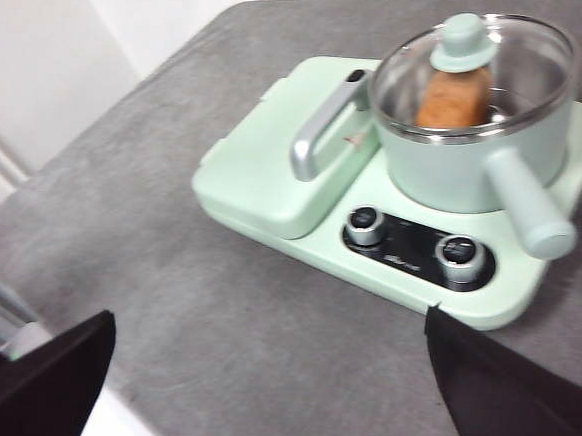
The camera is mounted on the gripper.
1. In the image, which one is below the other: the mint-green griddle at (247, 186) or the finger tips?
the finger tips
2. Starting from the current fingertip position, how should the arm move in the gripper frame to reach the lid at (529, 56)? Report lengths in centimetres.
right by 21.4, up by 5.9, forward by 29.2
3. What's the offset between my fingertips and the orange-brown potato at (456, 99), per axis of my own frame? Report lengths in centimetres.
right by 14.9, up by 2.8, forward by 26.8
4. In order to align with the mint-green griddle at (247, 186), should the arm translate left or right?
left
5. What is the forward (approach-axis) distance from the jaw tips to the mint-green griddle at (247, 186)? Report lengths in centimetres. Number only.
34.1
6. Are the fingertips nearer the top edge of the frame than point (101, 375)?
yes
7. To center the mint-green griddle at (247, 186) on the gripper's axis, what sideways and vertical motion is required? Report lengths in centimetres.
left by 2.4, down by 6.8
